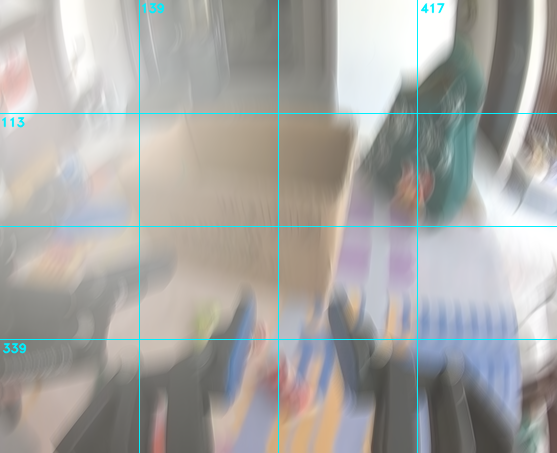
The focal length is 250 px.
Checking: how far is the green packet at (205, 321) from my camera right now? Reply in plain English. The camera is 234 mm from the green packet at (205, 321).
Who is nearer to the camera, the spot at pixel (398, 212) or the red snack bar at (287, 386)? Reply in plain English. The red snack bar at (287, 386) is closest.
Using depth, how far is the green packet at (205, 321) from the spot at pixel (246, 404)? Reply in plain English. Close to 93 mm.
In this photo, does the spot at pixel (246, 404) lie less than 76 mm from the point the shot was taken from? No.
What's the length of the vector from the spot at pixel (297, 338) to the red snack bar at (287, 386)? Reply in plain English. roughly 55 mm
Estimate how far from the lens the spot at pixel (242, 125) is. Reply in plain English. Looks like 282 mm.
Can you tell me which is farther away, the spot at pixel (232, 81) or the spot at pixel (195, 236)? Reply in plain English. The spot at pixel (232, 81) is deeper.
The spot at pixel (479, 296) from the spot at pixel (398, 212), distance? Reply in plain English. Looks like 171 mm.
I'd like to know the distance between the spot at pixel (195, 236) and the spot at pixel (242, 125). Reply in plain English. It comes to 146 mm.
